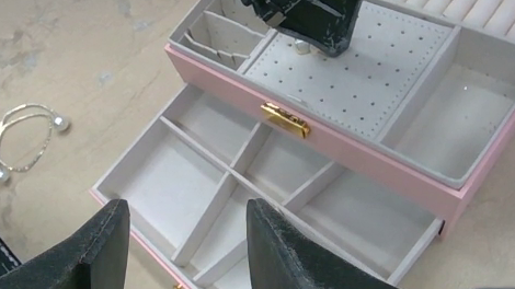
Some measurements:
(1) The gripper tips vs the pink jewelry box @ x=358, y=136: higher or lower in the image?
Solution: Lower
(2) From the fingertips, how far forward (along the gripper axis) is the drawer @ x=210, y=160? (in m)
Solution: 0.150 m
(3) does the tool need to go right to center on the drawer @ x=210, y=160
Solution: Yes
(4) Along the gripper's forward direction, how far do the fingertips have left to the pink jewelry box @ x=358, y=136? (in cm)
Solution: 10.3 cm
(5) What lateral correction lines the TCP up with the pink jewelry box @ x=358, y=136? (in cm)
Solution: Right: 9.9 cm
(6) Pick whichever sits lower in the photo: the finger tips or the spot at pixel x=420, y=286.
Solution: The spot at pixel x=420, y=286
